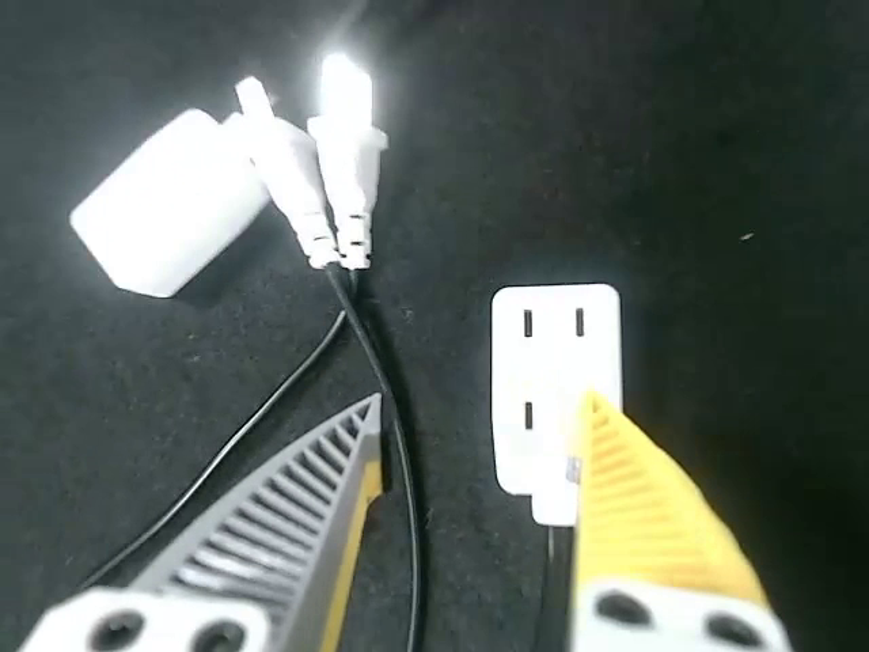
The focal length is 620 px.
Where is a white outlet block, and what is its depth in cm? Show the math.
Position in the image: (557, 333)
Endpoints: (556, 285), (556, 524)
Apparent size = 524 - 285 = 239 px
True size ≈ 5.7 cm
Depth = focal length × true size / apparent size = 620 × 5.7 / 239 = 14.8 cm
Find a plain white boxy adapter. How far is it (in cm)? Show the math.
Position in the image: (188, 190)
Endpoints: (104, 268), (246, 139)
Apparent size = √((246 - 104)² + (268 - 139)²) = 192 px
True size ≈ 5.3 cm
Depth = focal length × true size / apparent size = 620 × 5.3 / 192 = 17.1 cm
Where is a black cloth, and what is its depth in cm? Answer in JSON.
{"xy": [661, 150], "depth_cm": 16.3}
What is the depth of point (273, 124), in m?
0.165
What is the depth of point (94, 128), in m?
0.200
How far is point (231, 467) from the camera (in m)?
0.180
